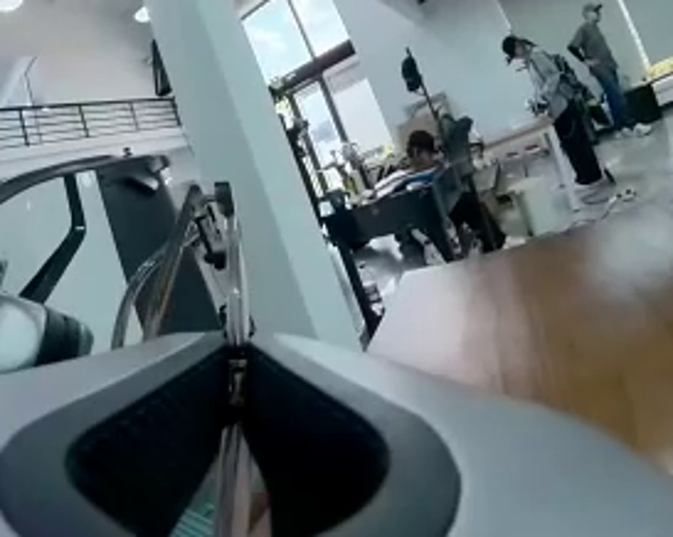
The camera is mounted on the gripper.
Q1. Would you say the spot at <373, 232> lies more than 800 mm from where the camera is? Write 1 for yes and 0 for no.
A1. 1

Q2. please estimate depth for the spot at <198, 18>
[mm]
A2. 883

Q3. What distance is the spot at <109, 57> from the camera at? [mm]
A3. 5582

